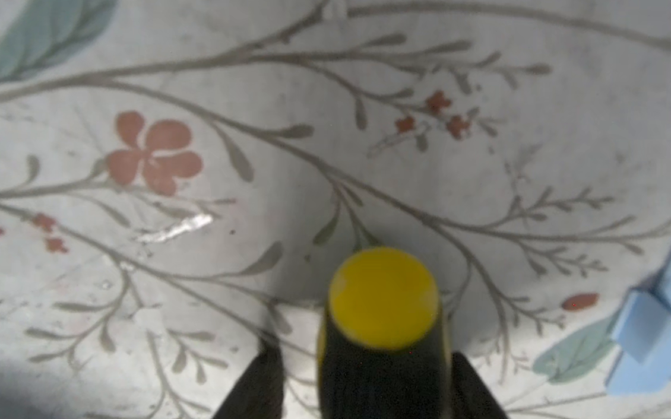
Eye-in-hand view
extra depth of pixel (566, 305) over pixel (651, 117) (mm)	28
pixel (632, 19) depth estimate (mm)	58
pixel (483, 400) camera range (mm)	80
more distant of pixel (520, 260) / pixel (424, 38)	pixel (520, 260)
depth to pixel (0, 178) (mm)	75
